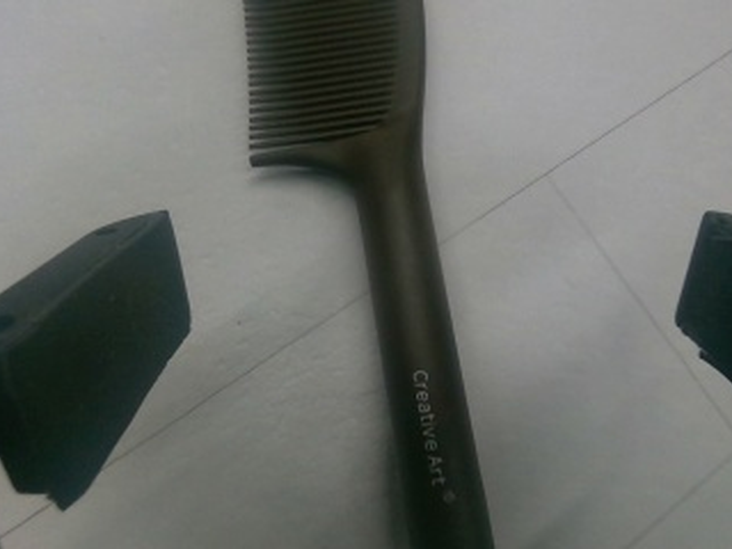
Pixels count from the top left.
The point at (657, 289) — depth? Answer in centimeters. 13.5
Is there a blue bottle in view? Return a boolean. false
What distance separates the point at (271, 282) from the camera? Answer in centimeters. 13.4
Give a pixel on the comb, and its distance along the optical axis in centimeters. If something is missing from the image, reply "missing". (412, 332), 11.6 cm
